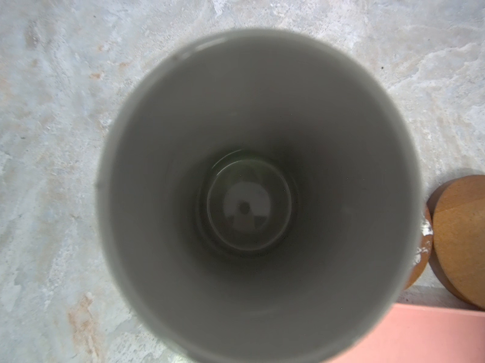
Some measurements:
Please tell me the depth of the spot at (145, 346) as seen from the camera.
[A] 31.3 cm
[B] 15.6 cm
B
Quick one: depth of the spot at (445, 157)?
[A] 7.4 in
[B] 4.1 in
A
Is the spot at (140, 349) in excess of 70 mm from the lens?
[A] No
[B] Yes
B
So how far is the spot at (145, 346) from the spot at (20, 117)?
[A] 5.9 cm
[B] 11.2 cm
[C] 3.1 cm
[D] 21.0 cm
D
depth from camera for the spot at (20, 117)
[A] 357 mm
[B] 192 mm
B
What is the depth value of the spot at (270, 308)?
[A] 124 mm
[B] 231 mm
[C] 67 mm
C
